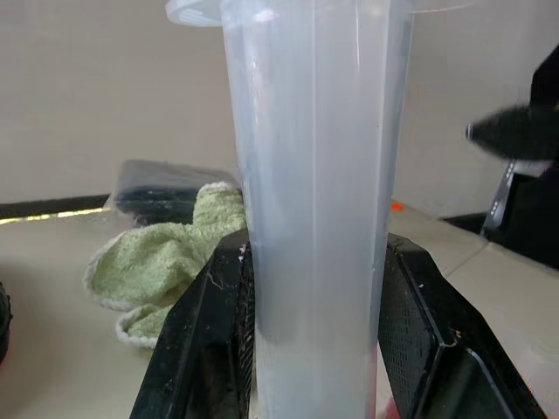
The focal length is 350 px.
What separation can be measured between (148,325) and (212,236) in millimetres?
98

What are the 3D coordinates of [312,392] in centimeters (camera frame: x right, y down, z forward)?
(0.9, 4.5, 8.6)

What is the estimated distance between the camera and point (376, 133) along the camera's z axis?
6.4 centimetres

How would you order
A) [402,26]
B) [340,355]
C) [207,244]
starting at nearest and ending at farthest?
1. [402,26]
2. [340,355]
3. [207,244]

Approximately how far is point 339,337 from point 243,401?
1.00 inches

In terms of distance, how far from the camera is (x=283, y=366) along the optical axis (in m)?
0.087

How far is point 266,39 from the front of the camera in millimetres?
61

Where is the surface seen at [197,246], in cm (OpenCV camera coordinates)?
(-7.8, 3.4, 34.0)

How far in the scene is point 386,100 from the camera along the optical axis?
63 millimetres

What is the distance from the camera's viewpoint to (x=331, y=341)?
80 millimetres

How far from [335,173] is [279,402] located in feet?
0.210

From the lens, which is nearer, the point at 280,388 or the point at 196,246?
the point at 280,388

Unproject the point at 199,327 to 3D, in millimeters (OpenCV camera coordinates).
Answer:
(-14, 20, 61)

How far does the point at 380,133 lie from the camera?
64mm

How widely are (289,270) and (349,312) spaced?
0.68 inches

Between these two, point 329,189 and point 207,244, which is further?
point 207,244

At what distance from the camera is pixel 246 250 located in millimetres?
79

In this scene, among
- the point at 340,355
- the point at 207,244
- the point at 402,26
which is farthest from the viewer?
the point at 207,244

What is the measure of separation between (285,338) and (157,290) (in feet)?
0.848

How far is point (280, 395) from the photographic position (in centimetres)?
9.0

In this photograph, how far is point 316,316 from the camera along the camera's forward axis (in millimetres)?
78

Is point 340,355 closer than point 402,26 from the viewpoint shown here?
No
